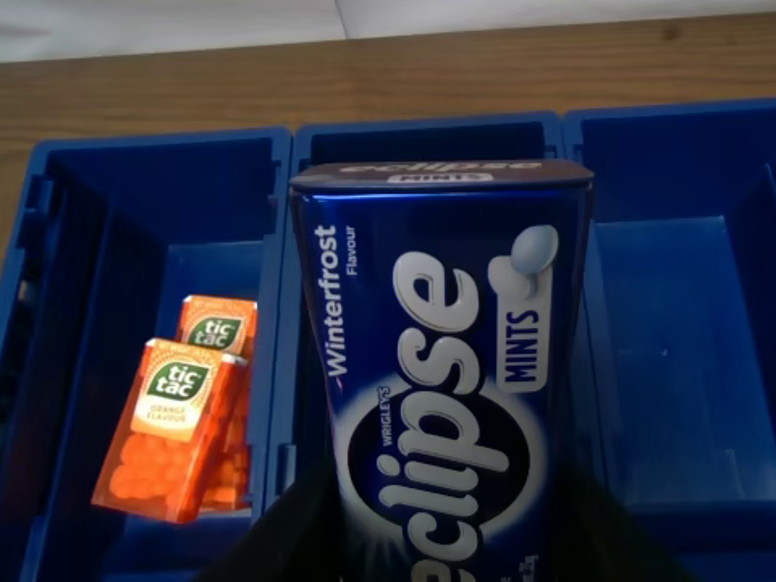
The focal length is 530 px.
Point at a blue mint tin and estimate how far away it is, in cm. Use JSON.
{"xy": [438, 372], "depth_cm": 6.9}
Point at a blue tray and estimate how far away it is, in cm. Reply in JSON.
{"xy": [569, 138], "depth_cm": 19.0}
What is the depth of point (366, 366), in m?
0.069
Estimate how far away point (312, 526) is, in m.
0.067
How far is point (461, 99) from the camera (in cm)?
30.0
